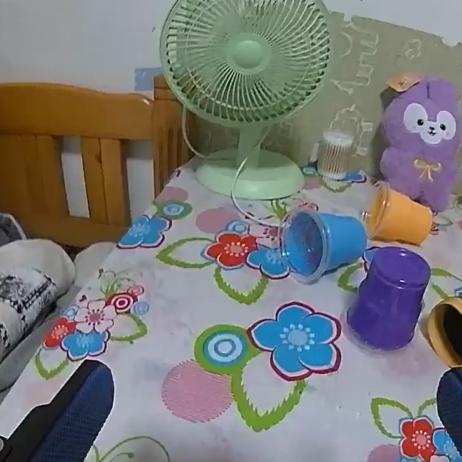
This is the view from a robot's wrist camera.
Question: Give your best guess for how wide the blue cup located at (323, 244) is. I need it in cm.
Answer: 6.8 centimetres

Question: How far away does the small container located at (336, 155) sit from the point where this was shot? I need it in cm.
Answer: Estimated at 64.7 centimetres.

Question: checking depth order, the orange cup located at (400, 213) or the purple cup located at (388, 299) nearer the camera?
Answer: That's the purple cup.

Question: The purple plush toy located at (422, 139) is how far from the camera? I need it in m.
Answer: Depth: 0.566 metres.

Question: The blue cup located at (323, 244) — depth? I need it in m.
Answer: That's 0.383 metres.

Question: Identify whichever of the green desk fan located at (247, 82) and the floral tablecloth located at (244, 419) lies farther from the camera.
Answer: Probably the green desk fan.

